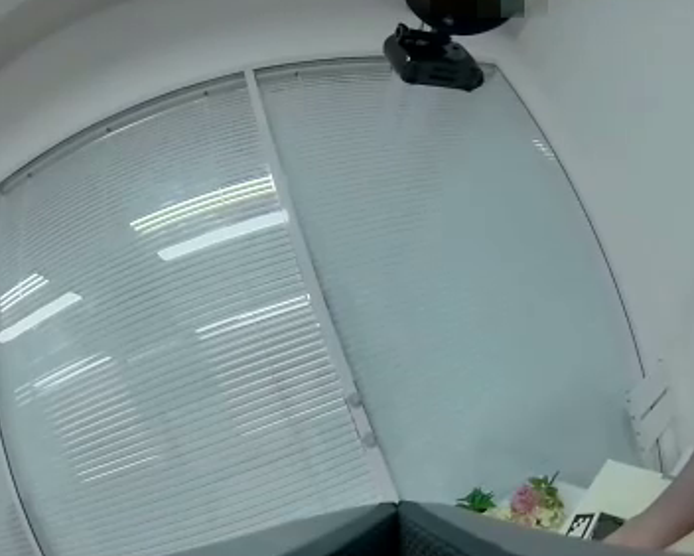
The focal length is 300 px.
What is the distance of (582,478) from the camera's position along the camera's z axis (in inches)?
25.13

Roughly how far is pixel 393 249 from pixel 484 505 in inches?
29.23

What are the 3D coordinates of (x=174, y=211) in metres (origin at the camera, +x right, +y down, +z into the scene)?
(-0.485, -0.203, 0.839)

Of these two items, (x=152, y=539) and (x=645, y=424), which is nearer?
(x=152, y=539)

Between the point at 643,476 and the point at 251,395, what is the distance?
905mm

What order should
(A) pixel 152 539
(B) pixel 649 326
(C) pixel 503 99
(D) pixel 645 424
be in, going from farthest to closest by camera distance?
(C) pixel 503 99 > (B) pixel 649 326 > (D) pixel 645 424 > (A) pixel 152 539

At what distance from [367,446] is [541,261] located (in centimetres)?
82.9

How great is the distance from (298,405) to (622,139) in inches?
59.57

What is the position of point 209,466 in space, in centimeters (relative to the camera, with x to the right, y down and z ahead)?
(-35.1, 42.6, 60.6)

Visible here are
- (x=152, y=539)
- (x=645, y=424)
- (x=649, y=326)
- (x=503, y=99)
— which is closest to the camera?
(x=152, y=539)

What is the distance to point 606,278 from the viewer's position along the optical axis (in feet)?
3.02

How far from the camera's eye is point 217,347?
0.71m

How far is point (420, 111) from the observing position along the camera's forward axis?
107.7 cm

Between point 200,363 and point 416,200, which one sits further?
point 416,200

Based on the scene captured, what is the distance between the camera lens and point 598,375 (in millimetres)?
776

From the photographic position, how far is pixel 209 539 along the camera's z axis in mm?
534

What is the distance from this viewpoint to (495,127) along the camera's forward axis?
1.10 meters

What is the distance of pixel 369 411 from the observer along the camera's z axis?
695 millimetres

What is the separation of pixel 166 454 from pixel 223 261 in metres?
0.51

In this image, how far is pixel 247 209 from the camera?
0.86 metres

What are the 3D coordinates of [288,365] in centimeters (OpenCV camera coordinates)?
(-14.7, 20.9, 71.2)

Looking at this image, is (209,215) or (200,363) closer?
(200,363)

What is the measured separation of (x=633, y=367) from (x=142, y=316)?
166.3 centimetres
